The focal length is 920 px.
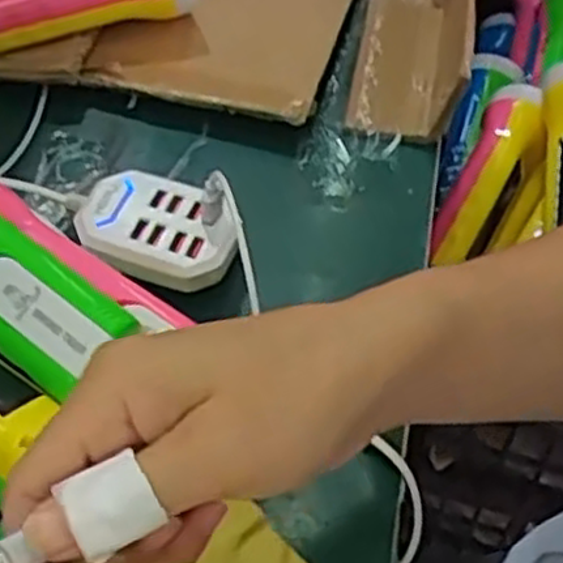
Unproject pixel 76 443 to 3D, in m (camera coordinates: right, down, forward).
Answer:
(-0.055, 0.044, 0.246)

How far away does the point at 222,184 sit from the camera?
0.41 metres

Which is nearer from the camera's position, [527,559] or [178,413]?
[178,413]

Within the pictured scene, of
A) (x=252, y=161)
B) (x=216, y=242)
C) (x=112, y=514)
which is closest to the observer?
(x=112, y=514)

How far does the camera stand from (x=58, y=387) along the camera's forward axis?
1.093ft

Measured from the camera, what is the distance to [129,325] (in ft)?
1.10

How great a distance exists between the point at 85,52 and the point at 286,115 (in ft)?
0.39

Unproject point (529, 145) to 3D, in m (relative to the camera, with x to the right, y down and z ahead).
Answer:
(0.161, -0.088, 0.606)

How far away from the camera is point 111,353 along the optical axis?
250mm

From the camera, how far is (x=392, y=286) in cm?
29.0

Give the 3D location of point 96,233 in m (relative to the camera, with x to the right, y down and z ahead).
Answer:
(-0.084, -0.022, 0.414)

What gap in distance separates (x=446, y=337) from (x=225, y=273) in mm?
158

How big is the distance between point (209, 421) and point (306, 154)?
0.897ft

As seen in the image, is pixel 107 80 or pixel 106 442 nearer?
pixel 106 442

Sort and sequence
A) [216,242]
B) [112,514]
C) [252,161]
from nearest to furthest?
[112,514] → [216,242] → [252,161]

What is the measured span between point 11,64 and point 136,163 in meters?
0.09

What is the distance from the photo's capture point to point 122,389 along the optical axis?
24.5 cm

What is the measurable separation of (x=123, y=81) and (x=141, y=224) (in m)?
0.12

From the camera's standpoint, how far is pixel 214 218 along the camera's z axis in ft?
1.36

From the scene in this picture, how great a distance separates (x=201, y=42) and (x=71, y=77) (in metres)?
0.08

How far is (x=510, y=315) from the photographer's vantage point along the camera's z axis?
31.1cm

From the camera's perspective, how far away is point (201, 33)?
0.52 metres

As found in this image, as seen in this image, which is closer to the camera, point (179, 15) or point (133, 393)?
point (133, 393)
